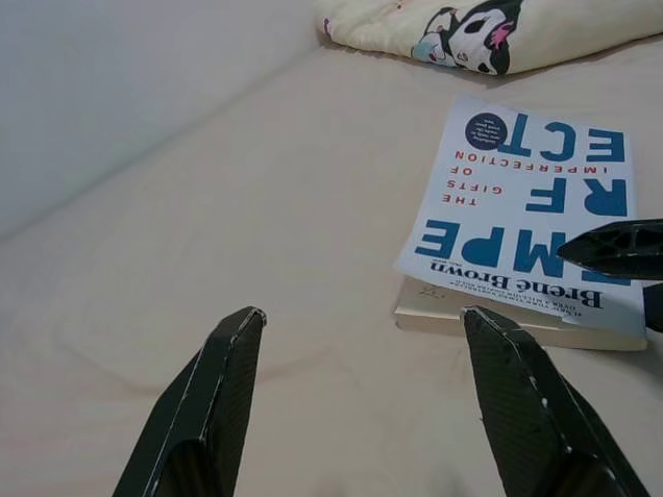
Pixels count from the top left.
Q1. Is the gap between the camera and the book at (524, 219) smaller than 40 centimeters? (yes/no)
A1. Yes.

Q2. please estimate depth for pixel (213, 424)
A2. About 7.1 centimeters.

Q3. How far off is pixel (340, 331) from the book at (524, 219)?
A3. About 15.4 centimeters.

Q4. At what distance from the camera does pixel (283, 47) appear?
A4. About 87.1 centimeters.

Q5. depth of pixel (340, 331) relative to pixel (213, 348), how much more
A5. About 24.0 centimeters.

